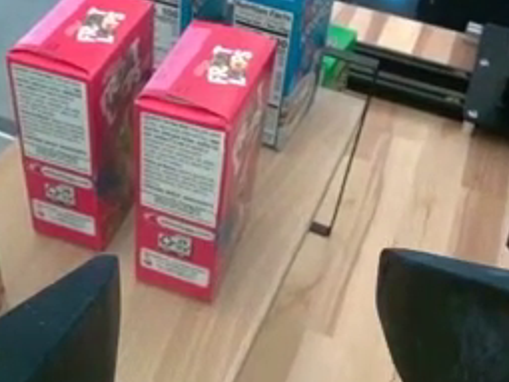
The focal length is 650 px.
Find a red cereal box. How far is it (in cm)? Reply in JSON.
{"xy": [202, 103], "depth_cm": 26.6}
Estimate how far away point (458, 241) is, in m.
0.581
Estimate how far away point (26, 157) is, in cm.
32.9
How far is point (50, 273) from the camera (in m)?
0.352
